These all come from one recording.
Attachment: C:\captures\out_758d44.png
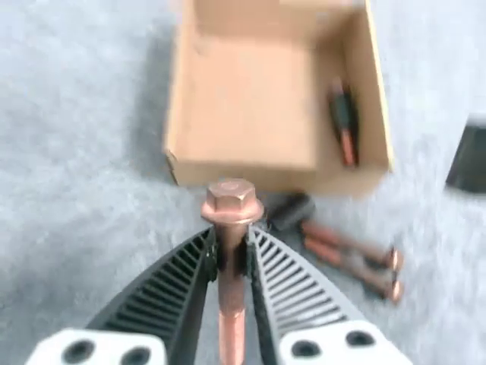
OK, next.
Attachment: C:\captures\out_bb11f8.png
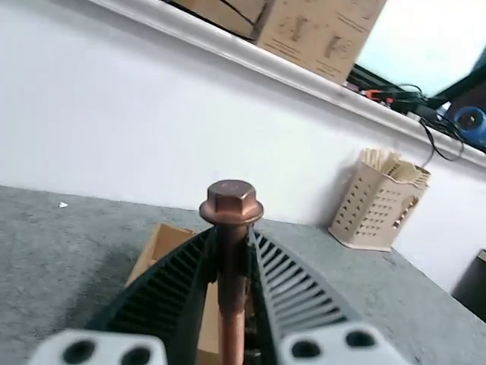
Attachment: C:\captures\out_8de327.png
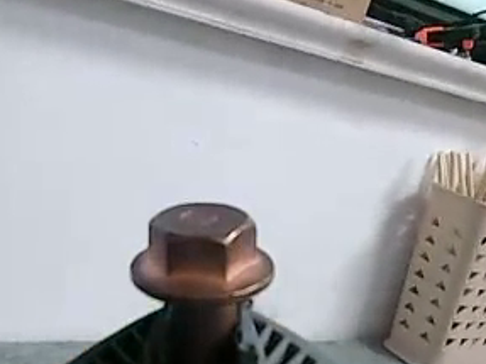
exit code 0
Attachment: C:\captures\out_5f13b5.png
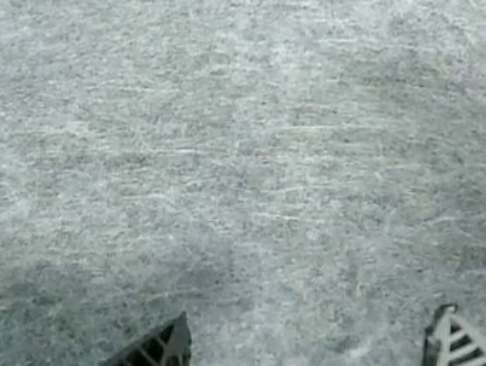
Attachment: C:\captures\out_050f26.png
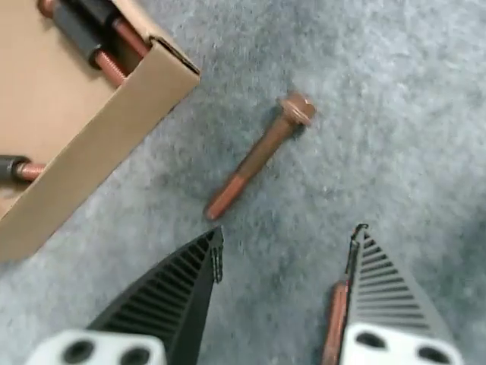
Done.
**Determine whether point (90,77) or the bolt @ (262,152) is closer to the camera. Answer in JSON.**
{"value": "bolt @ (262,152)"}

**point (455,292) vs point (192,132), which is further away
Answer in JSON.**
{"value": "point (192,132)"}

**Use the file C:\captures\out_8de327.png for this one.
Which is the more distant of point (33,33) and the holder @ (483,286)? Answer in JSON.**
{"value": "holder @ (483,286)"}

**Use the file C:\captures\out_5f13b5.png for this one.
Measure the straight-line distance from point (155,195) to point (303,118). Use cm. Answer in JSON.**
{"value_cm": 6.0}

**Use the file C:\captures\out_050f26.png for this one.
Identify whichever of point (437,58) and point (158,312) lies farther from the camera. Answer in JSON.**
{"value": "point (437,58)"}

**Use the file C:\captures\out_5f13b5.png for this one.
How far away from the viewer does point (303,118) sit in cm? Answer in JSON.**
{"value_cm": 22.4}

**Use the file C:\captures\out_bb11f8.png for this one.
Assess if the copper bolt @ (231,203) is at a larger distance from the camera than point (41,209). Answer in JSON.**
{"value": false}

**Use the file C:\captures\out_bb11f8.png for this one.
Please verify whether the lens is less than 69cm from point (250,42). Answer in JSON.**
{"value": true}

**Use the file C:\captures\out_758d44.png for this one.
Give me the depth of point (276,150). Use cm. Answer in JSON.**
{"value_cm": 27.9}

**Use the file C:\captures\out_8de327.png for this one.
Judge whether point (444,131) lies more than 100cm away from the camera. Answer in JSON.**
{"value": false}

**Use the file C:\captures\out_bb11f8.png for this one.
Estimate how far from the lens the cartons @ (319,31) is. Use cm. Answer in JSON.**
{"value_cm": 49.0}

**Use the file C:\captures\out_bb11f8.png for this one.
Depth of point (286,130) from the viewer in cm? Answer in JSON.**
{"value_cm": 57.4}

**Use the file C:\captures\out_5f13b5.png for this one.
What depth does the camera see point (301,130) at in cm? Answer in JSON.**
{"value_cm": 22.1}

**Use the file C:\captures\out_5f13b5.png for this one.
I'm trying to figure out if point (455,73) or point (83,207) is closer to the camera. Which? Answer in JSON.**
{"value": "point (83,207)"}

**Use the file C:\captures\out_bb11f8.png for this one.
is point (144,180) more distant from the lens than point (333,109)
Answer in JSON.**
{"value": false}

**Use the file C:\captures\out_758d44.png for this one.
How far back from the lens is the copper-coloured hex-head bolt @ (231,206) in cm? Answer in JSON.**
{"value_cm": 10.9}

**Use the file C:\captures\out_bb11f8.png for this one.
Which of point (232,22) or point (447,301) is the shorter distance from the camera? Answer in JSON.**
{"value": "point (232,22)"}

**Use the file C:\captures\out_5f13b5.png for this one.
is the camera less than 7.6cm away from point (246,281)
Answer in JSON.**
{"value": false}

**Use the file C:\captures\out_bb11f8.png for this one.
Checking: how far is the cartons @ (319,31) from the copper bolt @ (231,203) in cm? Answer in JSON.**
{"value_cm": 45.4}

